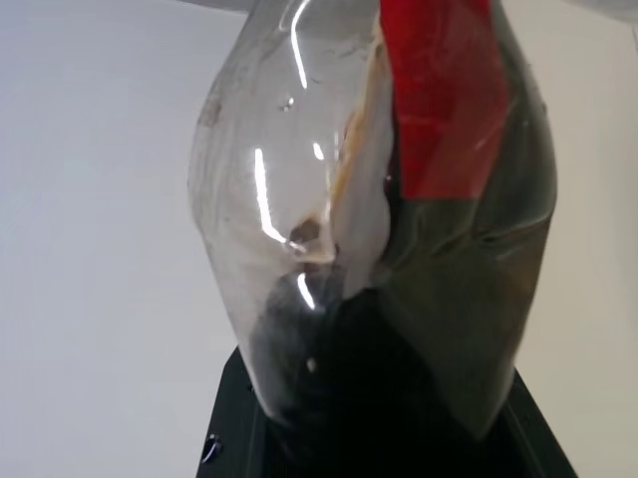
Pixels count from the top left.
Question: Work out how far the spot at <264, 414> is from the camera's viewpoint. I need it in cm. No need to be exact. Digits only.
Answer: 6

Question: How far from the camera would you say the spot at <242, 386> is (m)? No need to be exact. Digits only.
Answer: 0.07

